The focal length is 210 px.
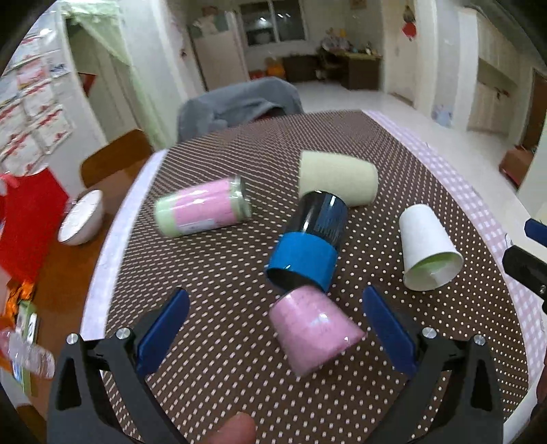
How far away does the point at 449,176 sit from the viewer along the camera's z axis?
1.017 ft

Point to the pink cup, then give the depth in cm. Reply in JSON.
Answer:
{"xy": [312, 333], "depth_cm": 14.9}

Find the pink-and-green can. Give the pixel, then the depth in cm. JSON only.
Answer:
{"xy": [201, 212], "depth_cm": 26.4}

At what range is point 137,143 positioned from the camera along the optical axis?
0.634 metres

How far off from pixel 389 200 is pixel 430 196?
0.086m

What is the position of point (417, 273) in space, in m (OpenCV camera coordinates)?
(0.171, 0.053, 0.209)

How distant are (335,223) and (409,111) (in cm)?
324.2

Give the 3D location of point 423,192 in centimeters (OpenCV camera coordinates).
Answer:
(25.3, -6.4, 29.3)

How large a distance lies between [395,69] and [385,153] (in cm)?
383.2

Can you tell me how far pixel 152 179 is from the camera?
0.455 metres

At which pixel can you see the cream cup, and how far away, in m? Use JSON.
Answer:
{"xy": [338, 182], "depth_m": 0.252}

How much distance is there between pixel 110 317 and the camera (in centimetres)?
23.0

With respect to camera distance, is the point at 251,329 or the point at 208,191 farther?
the point at 208,191

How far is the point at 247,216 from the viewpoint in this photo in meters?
0.286

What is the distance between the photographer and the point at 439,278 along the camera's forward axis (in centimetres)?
19.0

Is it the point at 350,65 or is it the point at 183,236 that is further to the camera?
the point at 350,65

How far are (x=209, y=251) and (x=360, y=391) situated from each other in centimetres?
25.6

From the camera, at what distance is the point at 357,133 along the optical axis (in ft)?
1.434

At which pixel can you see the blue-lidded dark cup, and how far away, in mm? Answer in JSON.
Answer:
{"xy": [307, 242], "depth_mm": 193}

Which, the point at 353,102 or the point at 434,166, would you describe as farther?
the point at 353,102

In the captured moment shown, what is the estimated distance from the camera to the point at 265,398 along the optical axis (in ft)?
0.515
